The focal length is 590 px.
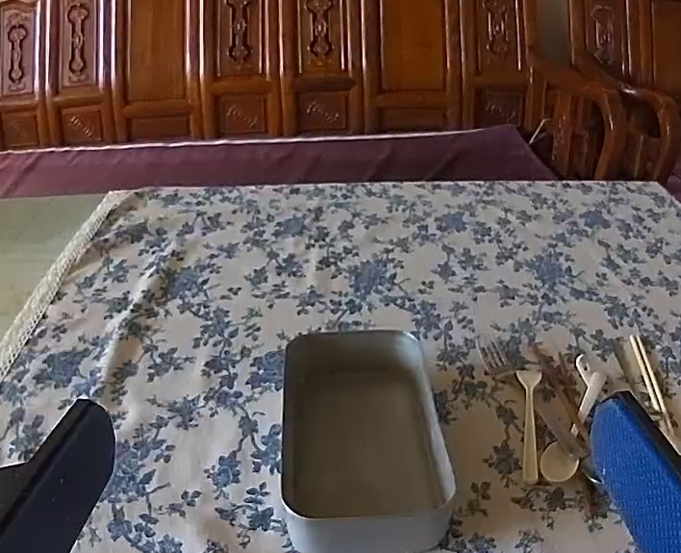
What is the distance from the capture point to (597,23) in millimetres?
1472

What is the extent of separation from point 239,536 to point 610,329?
0.456 m

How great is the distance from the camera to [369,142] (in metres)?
1.500

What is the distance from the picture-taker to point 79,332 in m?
0.642

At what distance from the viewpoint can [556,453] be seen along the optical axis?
0.470 meters

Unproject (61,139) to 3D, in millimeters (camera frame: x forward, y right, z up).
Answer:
(1596, -838, 396)

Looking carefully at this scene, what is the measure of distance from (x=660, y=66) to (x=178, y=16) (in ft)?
4.628

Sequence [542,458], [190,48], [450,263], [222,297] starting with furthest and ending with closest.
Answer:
[190,48], [450,263], [222,297], [542,458]

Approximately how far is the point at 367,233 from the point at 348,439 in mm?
386

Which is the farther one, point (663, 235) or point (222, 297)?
point (663, 235)

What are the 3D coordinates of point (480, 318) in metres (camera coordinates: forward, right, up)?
(0.657, 0.158, -0.049)

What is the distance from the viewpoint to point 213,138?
158.4 centimetres

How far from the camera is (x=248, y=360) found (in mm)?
605

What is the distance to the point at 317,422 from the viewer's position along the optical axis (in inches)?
20.64

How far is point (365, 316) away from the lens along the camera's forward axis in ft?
2.183

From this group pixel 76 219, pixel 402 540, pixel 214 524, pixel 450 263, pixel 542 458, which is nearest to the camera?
pixel 402 540

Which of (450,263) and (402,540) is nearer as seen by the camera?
(402,540)

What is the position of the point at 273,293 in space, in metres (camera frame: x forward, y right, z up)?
(0.708, -0.080, -0.021)

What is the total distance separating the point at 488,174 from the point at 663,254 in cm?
58.9

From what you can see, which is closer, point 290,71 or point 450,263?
point 450,263

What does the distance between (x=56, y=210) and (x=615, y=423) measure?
3.251ft

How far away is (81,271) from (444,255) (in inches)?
19.48

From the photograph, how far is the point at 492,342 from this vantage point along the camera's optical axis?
0.619 metres
